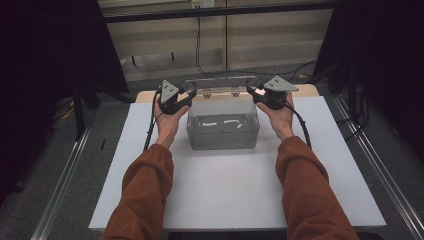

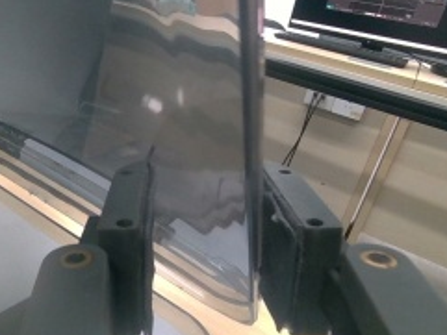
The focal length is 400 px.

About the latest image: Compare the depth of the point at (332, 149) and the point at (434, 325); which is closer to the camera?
point at (434, 325)
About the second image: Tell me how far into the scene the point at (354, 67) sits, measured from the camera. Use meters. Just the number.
1.18
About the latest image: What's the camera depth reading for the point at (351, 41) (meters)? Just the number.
1.54
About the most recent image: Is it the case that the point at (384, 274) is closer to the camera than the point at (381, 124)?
Yes.
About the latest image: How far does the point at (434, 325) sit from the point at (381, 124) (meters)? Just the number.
1.26
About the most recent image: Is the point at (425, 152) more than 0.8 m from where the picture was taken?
Yes.
